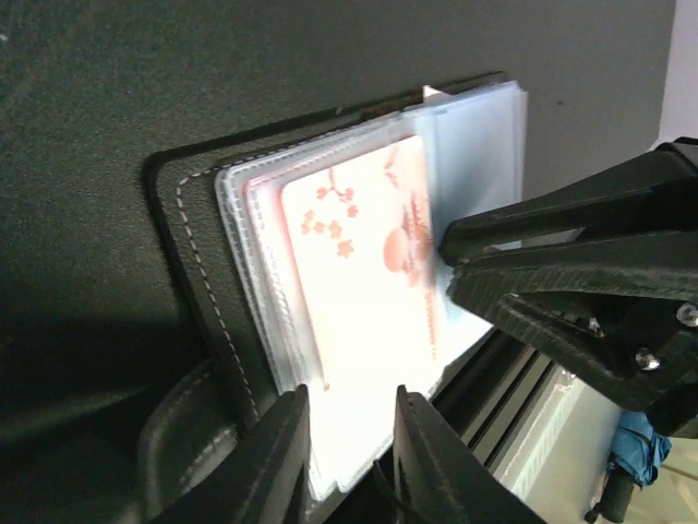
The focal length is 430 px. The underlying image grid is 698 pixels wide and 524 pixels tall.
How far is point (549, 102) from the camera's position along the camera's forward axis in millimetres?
228

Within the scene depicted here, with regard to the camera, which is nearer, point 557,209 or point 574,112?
point 557,209

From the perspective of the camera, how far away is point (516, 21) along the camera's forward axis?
0.601 ft

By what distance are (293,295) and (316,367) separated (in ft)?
0.070

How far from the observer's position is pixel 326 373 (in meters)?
0.111

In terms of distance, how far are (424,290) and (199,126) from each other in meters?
0.085

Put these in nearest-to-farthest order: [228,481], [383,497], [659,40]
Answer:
[228,481] → [383,497] → [659,40]

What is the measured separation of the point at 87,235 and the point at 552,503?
46.0 centimetres

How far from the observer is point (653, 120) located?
1.635 feet

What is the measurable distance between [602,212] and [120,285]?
0.444 ft

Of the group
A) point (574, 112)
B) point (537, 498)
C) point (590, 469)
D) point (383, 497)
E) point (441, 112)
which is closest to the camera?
point (441, 112)

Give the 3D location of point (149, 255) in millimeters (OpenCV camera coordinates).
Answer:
(-38, -2, 81)

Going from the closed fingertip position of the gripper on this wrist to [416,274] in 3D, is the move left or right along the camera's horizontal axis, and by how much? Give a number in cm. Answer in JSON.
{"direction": "right", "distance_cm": 2.0}

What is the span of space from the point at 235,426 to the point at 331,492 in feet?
0.134

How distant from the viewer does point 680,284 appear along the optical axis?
0.356 ft

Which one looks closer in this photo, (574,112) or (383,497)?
(383,497)

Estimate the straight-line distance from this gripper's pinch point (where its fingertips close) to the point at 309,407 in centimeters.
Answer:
1.1

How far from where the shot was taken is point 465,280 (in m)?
0.130

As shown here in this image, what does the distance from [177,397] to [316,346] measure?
0.034 metres

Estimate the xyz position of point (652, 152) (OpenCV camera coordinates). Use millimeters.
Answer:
(100, -37, 140)

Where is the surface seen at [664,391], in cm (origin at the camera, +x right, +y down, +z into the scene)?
(9.8, 3.9, 13.1)

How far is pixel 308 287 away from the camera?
0.101 metres

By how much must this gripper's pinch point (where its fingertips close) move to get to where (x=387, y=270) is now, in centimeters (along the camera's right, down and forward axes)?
(1.0, -3.2, 2.7)

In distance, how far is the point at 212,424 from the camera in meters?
0.092

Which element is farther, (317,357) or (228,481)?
(317,357)

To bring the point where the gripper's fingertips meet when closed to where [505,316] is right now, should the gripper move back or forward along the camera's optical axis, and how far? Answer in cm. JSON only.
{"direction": "forward", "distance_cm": 3.8}

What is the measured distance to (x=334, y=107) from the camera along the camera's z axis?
0.364 ft
